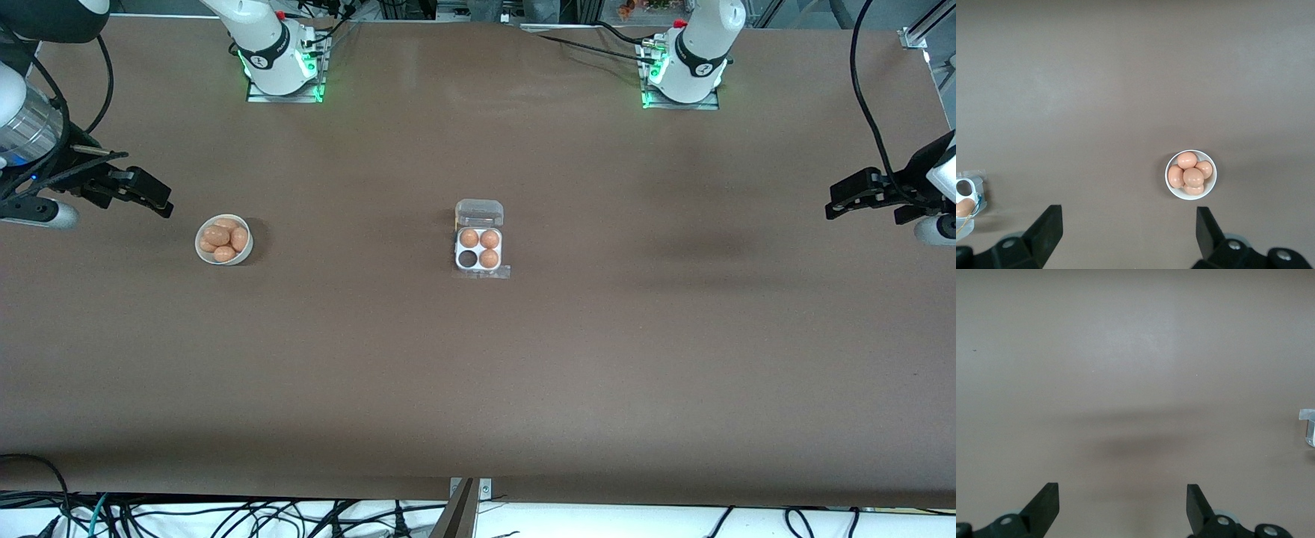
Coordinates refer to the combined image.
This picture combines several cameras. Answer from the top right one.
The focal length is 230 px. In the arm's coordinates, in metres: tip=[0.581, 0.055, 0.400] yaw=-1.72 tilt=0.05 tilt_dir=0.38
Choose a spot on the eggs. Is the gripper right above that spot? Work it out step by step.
Eggs: at (1194, 176)
Spot straight below the gripper: (1144, 140)
Error right in the picture ≈ 0.109 m
Error up in the picture ≈ -0.072 m
Picture right, in the arm's axes = (cos(yaw), sin(yaw)) = (cos(-1.72), sin(-1.72)) = (-0.149, -0.989)
Picture up, in the arm's axes = (-sin(yaw), cos(yaw)) = (0.989, -0.149)
Move = error right × picture right + error up × picture up = 0.109 × (-0.149, -0.989) + (-0.072) × (0.989, -0.149) = (-0.087, -0.097) m
New position = tip + move = (0.581, 0.055) + (-0.087, -0.097) = (0.494, -0.042) m
Distance to move = √((-0.087)² + (-0.097)²) = 0.130 m
Lined up (within 0.02 m)? 0.130 ≥ 0.02, so no
